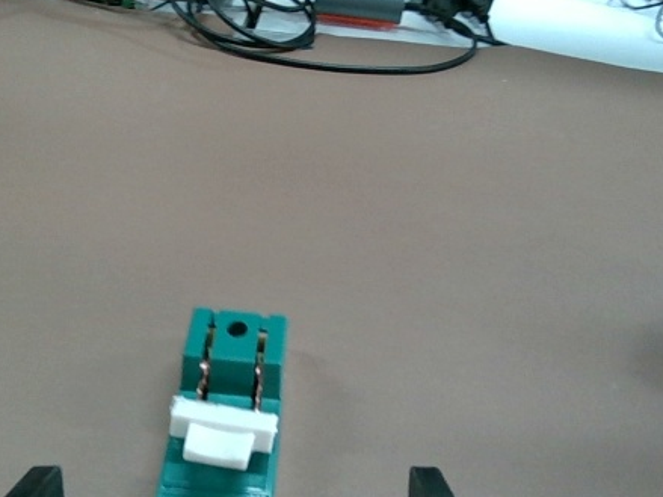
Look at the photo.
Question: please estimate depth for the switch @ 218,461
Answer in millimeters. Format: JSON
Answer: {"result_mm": 194}

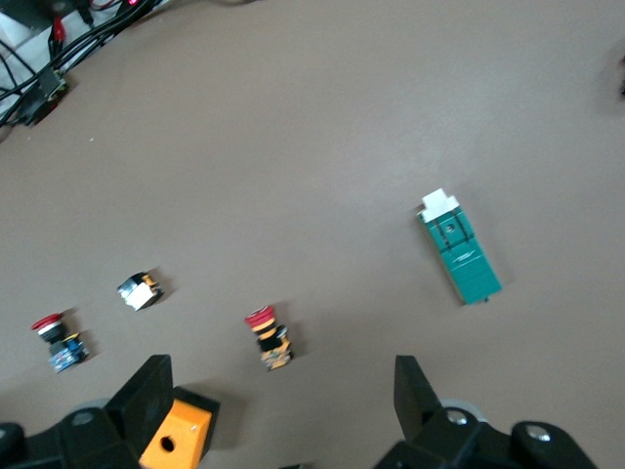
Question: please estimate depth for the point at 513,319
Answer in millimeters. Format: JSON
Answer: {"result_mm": 449}

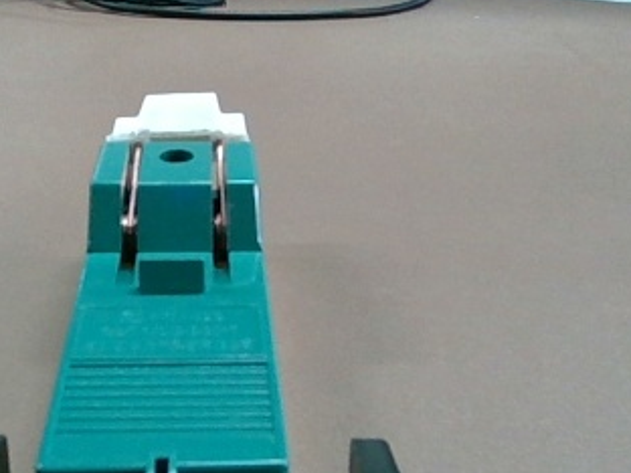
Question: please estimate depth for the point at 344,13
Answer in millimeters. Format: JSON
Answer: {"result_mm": 547}

